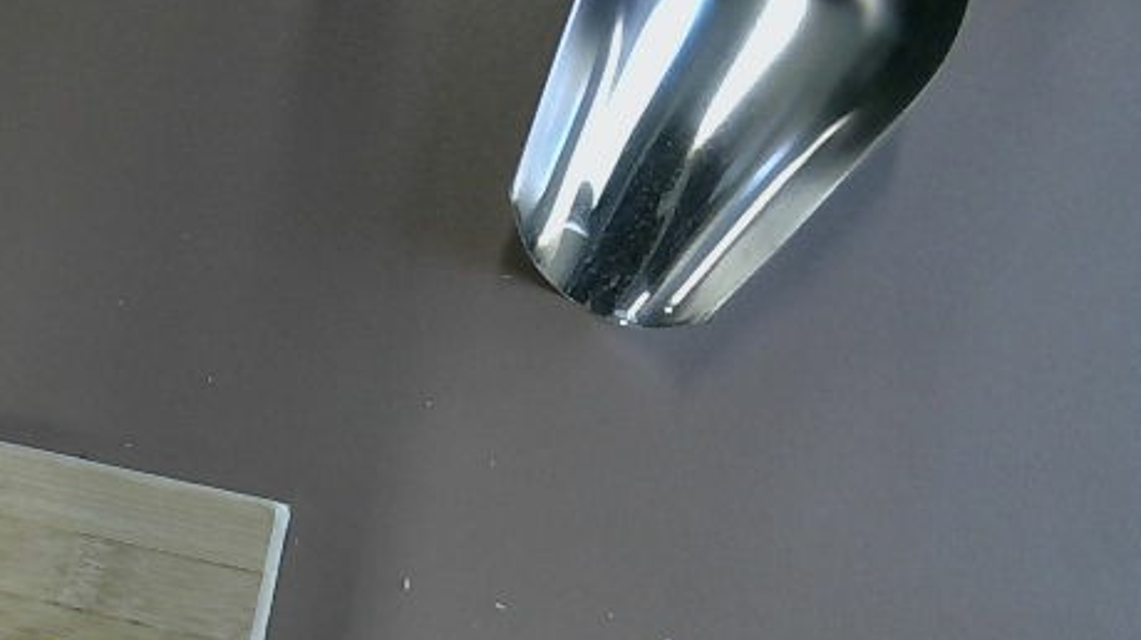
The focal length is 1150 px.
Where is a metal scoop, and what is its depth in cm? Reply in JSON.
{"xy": [750, 35], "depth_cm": 31.7}
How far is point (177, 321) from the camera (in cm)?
35.0
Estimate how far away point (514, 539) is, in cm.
34.7
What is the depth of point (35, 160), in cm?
35.0
